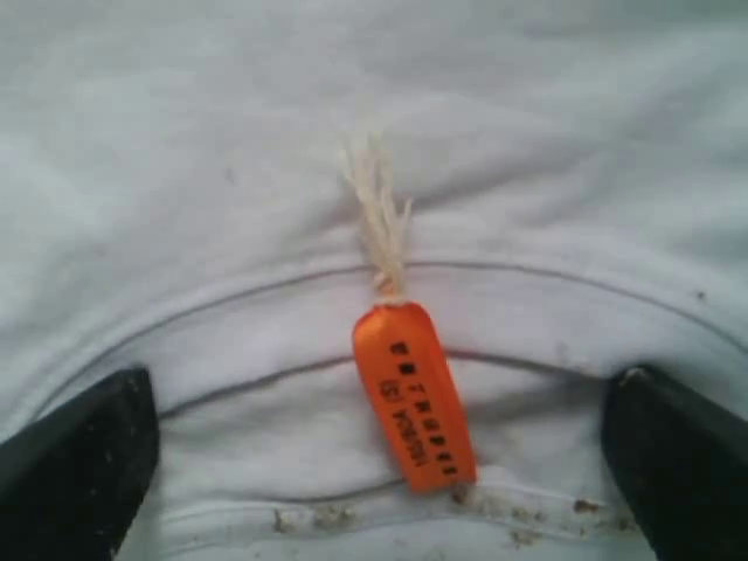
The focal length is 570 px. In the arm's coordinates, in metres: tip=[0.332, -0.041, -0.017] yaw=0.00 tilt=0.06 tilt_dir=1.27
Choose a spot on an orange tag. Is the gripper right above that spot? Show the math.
Orange tag: pixel (415, 399)
Where the gripper would land: (379, 407)
Gap right in the picture ~ 0.006 m
Gap up in the picture ~ 0.011 m
Picture right, in the arm's axes = (cos(yaw), sin(yaw)) = (cos(0.00), sin(0.00)) = (1.000, 0.000)
Picture up, in the arm's axes = (-sin(yaw), cos(yaw)) = (0.000, 1.000)
Move = gap right * picture right + gap up * picture up = 0.006 * (1.000, 0.000) + 0.011 * (0.000, 1.000) = (0.006, 0.011) m
New position = tip + move = (0.332, -0.041) + (0.006, 0.011) = (0.338, -0.030) m
Distance to move = sqrt(0.006**2 + 0.011**2) = 0.013 m
Lined up (within 0.02 m)? 0.013 < 0.02, so yes
